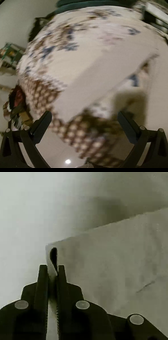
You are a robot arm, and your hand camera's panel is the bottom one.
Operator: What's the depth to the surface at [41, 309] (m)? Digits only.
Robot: 0.071
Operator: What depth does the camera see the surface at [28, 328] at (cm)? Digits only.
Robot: 6.1
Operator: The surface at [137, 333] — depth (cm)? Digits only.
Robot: 6.0
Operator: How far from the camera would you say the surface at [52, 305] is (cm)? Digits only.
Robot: 9.6
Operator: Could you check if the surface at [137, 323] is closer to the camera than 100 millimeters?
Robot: Yes
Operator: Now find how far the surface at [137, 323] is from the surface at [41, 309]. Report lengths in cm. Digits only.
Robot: 4.0
